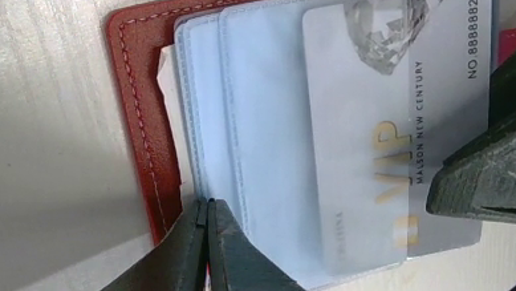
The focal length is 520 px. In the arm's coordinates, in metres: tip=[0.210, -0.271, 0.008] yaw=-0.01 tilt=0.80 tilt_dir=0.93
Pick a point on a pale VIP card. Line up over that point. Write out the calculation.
Pale VIP card: at (397, 61)
Spot straight below the gripper: (198, 206)
Offset right in the image ≈ 0.051 m
Offset up in the image ≈ 0.042 m
Image right, in the arm's axes = (cos(yaw), sin(yaw)) = (cos(-0.01), sin(-0.01)) = (1.000, -0.010)
Image up, in the arm's axes = (-sin(yaw), cos(yaw)) = (0.010, 1.000)
Move = offset right · image right + offset up · image up = 0.051 · (1.000, -0.010) + 0.042 · (0.010, 1.000) = (0.051, 0.041) m
New position = tip + move = (0.210, -0.271) + (0.051, 0.041) = (0.261, -0.230) m
Distance to move = √(0.051² + 0.041²) = 0.065 m
Already lined up (within 0.02 m)? 0.065 ≥ 0.02, so no
